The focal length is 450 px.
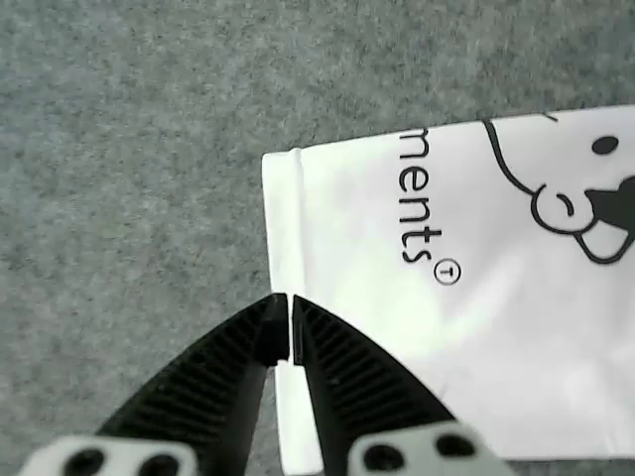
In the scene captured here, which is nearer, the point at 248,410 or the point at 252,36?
the point at 248,410

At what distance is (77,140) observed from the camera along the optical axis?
0.25 meters

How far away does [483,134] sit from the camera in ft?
0.70

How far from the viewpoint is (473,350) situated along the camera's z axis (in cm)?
20.6

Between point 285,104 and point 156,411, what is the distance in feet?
0.57

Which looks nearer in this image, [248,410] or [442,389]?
[248,410]

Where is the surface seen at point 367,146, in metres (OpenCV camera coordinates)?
(0.031, -0.043, 0.223)

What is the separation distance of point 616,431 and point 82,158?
0.30 metres

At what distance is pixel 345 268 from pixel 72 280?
0.502 feet

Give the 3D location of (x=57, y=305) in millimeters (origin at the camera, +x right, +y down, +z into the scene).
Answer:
(-140, 41, 254)

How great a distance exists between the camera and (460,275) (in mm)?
207

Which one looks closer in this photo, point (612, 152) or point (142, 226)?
point (612, 152)

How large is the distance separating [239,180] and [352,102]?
70 millimetres

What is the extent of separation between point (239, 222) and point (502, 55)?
0.15m

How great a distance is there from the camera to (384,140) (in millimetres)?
222

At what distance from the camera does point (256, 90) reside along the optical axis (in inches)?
9.03

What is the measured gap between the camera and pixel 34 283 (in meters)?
0.26

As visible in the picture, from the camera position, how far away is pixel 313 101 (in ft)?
0.74

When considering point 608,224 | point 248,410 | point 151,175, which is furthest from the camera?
point 151,175

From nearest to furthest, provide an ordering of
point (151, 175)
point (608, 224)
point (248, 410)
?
point (248, 410) < point (608, 224) < point (151, 175)

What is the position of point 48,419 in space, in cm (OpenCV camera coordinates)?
(-14.9, 10.8, 26.2)

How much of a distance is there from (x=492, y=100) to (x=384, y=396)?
0.17 metres

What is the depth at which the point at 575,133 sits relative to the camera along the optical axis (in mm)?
207
